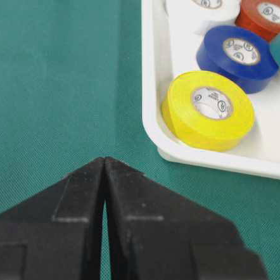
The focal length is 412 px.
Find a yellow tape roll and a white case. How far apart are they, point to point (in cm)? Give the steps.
Yellow tape roll: pixel (208, 110), depth ≈ 30.9 cm
White case: pixel (162, 136), depth ≈ 26.8 cm
Gap in the image plane ≈ 4.6 cm
Depth gap = 30.9 - 26.8 = 4.1 cm
Distance = sqrt(gap in the image plane^2 + depth gap^2) = sqrt(4.6^2 + 4.1^2) = 6.2 cm
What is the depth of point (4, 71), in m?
0.325
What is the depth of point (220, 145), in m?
0.292
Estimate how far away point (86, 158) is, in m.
0.290
